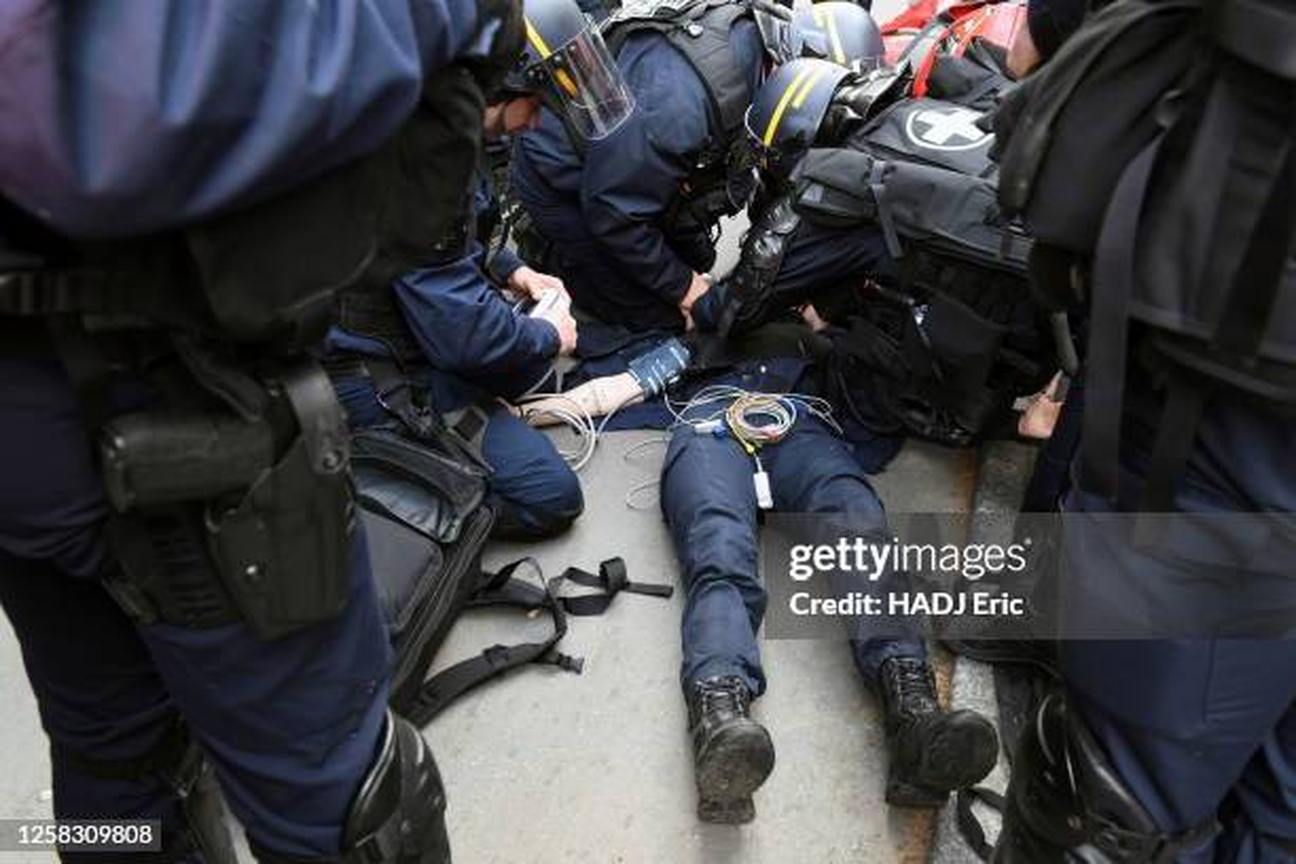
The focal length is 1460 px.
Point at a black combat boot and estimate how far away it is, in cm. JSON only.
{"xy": [727, 750], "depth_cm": 230.9}
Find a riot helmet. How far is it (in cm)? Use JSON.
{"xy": [790, 111], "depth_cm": 310.9}
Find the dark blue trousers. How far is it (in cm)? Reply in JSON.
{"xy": [733, 541], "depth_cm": 272.6}
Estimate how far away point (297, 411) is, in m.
1.737
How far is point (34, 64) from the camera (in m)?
1.500
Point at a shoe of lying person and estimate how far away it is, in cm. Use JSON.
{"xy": [930, 738], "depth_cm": 229.7}
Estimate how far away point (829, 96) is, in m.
3.098
